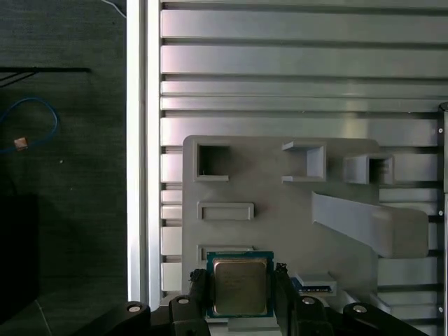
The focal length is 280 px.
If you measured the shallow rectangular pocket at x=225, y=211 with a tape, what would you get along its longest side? 2.3 in
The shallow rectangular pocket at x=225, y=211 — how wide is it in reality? 0.7 in
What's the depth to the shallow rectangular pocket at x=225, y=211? 11.5 in
